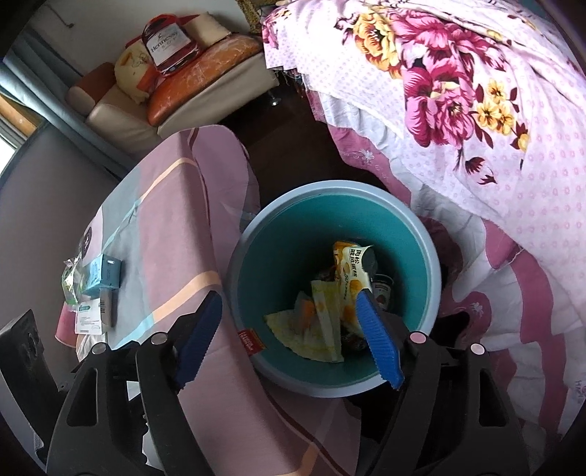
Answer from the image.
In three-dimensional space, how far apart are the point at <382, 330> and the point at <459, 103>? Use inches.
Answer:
Approx. 8.9 in
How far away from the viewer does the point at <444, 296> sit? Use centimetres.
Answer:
Approx. 30.9 cm
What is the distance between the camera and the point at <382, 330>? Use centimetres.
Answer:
Approx. 8.0 cm
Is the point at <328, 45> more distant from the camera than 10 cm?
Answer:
Yes
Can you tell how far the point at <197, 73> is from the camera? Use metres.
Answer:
Approx. 0.796 m
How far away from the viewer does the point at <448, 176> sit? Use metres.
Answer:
Approx. 0.229 m
